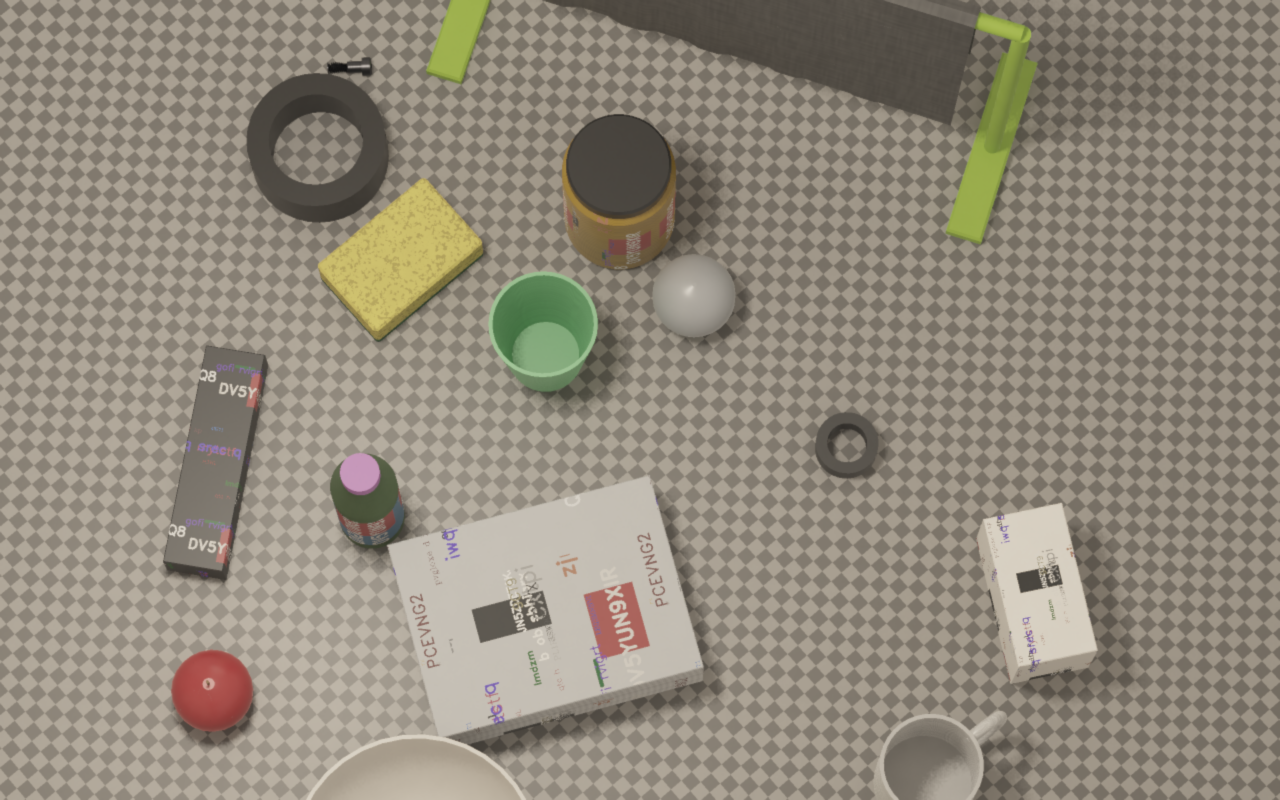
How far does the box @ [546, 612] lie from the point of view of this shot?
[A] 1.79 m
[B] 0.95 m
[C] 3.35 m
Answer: C
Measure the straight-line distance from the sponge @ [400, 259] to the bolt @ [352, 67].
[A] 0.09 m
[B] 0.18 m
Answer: B
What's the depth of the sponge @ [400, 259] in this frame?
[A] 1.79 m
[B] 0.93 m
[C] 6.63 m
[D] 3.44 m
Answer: D
